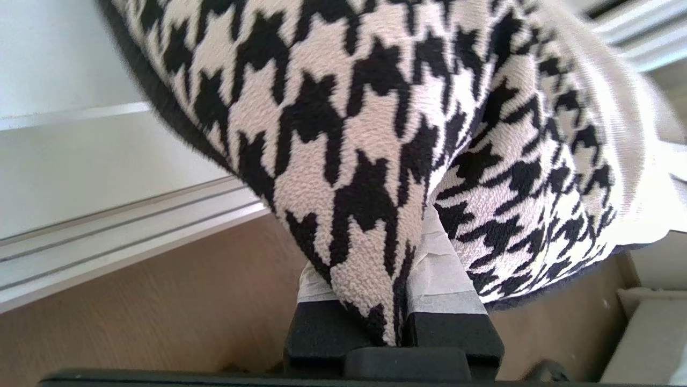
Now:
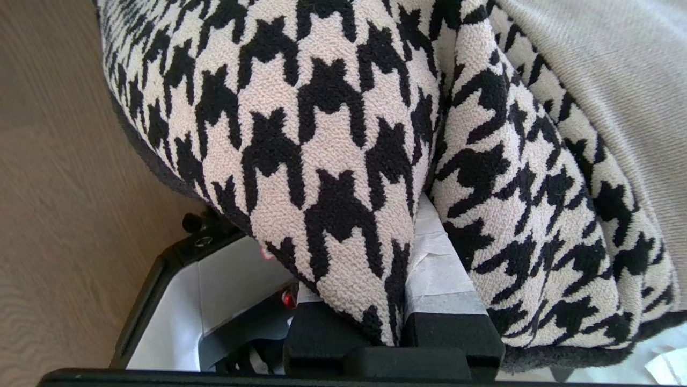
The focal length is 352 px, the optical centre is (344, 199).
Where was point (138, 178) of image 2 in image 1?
[189, 356]
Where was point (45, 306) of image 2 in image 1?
out of view
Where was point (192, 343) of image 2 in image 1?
out of view
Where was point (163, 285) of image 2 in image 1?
out of view
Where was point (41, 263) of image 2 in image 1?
out of view
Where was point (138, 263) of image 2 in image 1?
out of view
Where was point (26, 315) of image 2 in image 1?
out of view
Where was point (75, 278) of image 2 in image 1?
out of view
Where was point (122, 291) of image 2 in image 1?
out of view
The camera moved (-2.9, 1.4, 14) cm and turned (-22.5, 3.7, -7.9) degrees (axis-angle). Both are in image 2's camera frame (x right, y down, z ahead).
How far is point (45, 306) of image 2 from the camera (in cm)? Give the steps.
In image 1: out of view, so can't triangulate
Estimated depth ≈ 52.5 cm
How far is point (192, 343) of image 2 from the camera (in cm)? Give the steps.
In image 1: out of view, so can't triangulate
Estimated depth ≈ 39.7 cm
